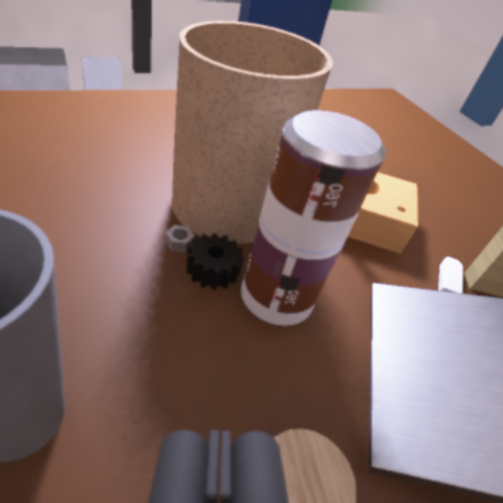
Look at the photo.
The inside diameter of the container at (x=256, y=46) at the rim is 97 millimeters.
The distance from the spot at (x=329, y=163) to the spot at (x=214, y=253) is 137 millimeters.
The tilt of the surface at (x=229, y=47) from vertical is 0 deg.
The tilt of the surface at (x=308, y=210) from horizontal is 90 deg.
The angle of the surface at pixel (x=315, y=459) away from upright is 90 deg.
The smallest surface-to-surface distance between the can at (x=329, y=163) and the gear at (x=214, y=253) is 5 millimeters.
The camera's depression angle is 43 deg.
